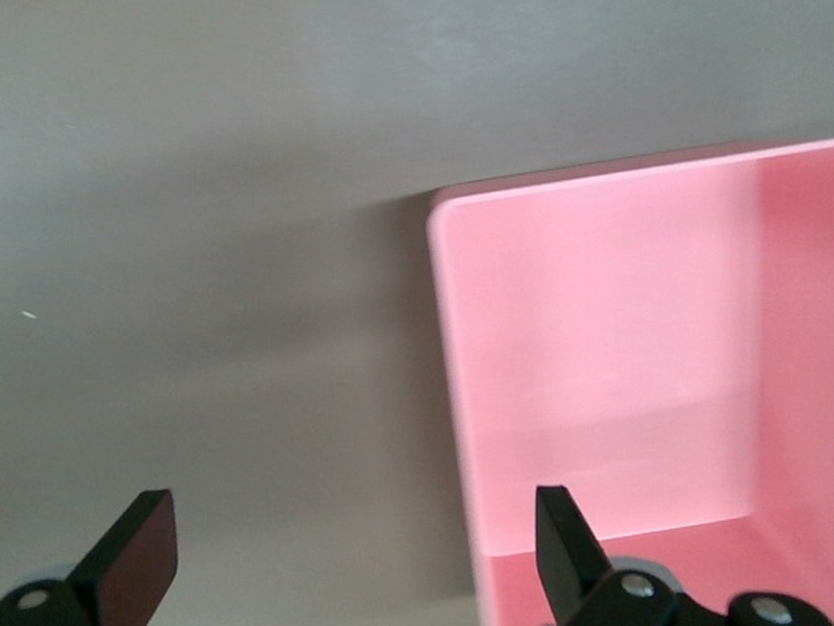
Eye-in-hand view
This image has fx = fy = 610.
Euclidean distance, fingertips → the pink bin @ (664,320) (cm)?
34.0
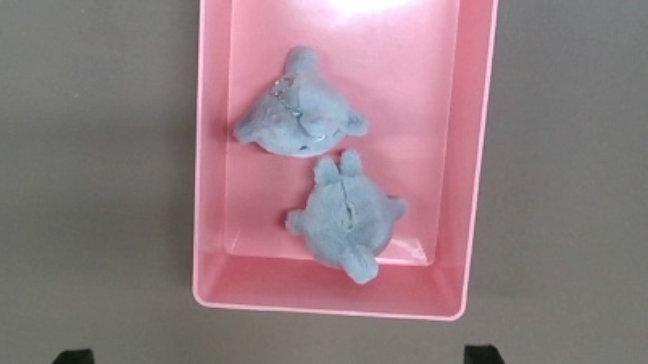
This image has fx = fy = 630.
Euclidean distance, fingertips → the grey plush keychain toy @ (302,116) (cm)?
39.5
